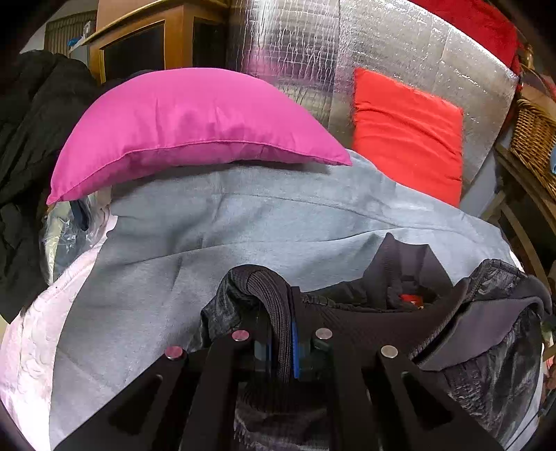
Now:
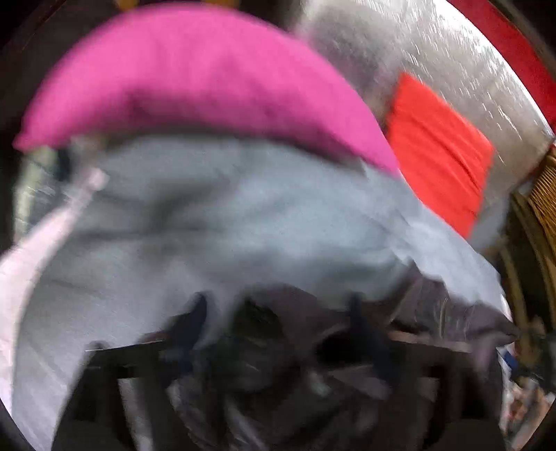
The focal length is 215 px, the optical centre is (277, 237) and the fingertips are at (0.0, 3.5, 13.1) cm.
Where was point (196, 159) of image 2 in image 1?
[187, 192]
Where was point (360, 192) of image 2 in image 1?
[327, 188]
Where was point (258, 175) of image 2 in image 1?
[239, 195]
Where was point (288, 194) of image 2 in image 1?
[266, 205]
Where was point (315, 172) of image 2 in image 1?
[284, 182]
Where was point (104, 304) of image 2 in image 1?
[136, 315]
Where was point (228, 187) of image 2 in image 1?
[218, 210]
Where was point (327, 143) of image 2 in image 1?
[285, 157]
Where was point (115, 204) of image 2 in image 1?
[130, 238]
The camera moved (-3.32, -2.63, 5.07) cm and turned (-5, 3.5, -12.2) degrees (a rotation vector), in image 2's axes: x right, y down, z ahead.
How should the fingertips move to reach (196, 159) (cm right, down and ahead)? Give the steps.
In image 1: (187, 192)
Lens distortion: too large to triangulate
Depth ≈ 22.0 cm
Right of the camera ≈ -9.2 cm
Down from the camera ≈ -8.9 cm
From the fingertips = (right, down, depth) - fingertips = (-9.2, -8.9, 22.0) - (0.0, 3.5, 13.1) = (-9.2, -12.4, 8.9) cm
Between the fingers? no
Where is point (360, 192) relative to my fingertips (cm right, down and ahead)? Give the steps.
In image 1: (327, 188)
Lens distortion: too large to triangulate
Depth ≈ 26.4 cm
Right of the camera ≈ 10.9 cm
Down from the camera ≈ -6.0 cm
From the fingertips = (right, down, depth) - fingertips = (10.9, -6.0, 26.4) - (0.0, 3.5, 13.1) = (10.9, -9.5, 13.3) cm
Between the fingers? no
